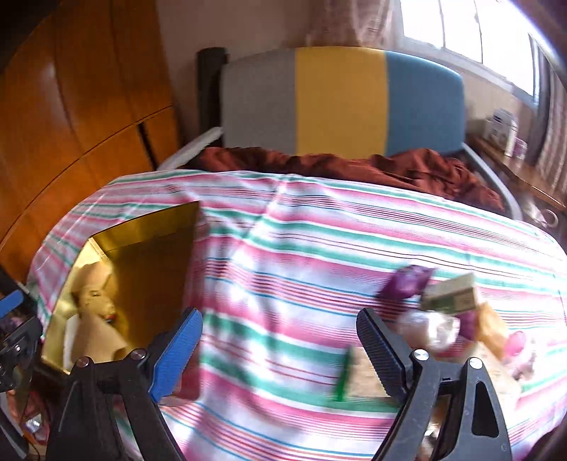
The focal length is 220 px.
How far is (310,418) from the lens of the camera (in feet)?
0.490

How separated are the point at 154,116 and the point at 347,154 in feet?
3.637

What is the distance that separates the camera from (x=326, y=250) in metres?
0.290

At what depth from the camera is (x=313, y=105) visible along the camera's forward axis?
74.8 cm

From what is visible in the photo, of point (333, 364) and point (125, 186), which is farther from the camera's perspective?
point (125, 186)

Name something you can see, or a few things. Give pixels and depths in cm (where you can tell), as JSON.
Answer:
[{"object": "dark red blanket", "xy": [354, 163], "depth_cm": 41.9}, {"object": "green-and-white box", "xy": [450, 294], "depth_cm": 16.7}, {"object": "clear bag", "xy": [432, 330]}, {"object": "purple packet", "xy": [408, 282], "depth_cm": 19.5}, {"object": "tray", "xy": [149, 227], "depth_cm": 33.7}, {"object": "green stick", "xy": [344, 372], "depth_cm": 17.9}]

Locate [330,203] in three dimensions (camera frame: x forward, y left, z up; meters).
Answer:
(0.358, -0.087, 0.075)

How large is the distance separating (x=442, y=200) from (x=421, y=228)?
0.444 feet

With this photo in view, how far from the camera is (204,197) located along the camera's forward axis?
0.421 m

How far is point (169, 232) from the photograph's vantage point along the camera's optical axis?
1.150ft

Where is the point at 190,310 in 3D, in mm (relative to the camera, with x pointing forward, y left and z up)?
(105, 46, -33)

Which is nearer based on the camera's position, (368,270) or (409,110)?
(368,270)

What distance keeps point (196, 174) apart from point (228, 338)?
0.427 m

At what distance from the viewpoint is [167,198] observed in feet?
1.479

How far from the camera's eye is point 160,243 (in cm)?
34.1

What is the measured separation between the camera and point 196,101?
108.1cm

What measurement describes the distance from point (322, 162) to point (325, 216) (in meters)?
0.159
